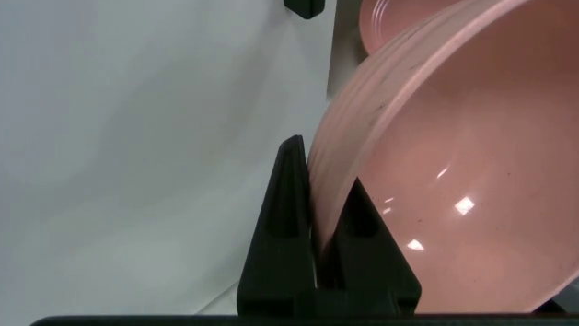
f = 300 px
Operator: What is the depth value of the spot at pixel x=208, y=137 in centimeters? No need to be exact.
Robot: 21 centimetres
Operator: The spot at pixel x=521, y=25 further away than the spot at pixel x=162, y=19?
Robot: No
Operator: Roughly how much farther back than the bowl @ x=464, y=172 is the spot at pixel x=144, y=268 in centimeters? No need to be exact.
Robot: 11 centimetres
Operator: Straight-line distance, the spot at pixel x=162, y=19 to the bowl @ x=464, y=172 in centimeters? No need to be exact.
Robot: 17 centimetres
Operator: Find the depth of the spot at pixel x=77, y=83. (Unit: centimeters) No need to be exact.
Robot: 13 centimetres
